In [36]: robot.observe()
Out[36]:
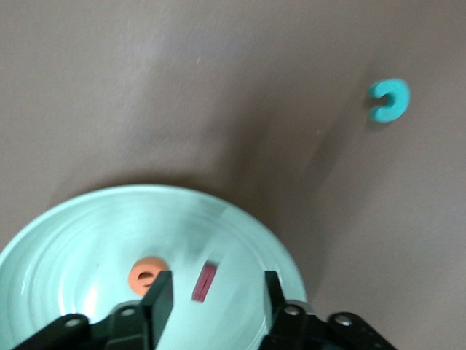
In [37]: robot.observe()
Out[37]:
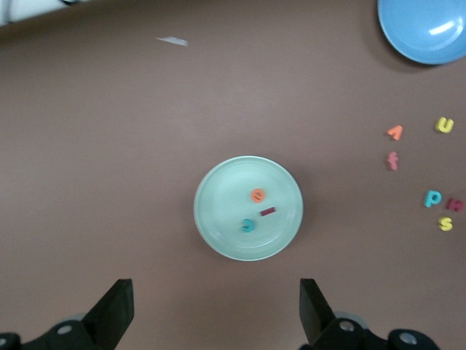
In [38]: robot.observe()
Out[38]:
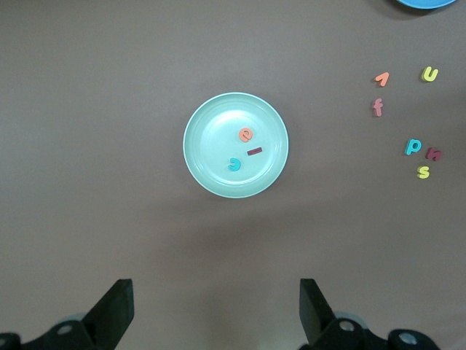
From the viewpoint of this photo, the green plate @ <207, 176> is 551 millimeters away.
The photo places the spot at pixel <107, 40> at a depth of 517 millimeters.
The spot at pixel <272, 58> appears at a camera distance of 525 millimeters.
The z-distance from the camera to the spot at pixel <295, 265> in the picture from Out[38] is 600 millimeters.
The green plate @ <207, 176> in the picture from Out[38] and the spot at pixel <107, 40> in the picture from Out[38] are 312 millimeters apart.
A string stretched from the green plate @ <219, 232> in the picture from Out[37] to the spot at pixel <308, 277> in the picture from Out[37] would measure 201 millimeters.
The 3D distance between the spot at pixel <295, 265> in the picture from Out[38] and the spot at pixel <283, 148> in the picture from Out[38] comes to 253 millimeters.
